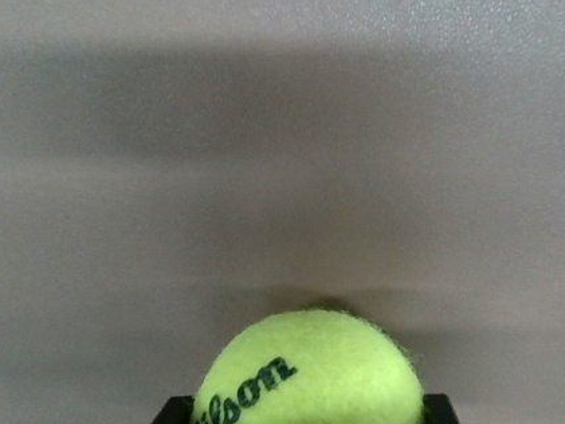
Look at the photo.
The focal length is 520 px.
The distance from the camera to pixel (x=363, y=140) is fifteen centimetres.
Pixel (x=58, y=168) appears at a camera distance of seventeen centimetres.
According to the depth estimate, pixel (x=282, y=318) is fourteen centimetres from the camera.
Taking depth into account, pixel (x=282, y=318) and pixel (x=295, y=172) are four centimetres apart.
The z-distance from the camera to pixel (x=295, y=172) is sixteen centimetres.
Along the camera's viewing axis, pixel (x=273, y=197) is sixteen centimetres out.
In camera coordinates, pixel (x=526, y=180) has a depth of fifteen centimetres.
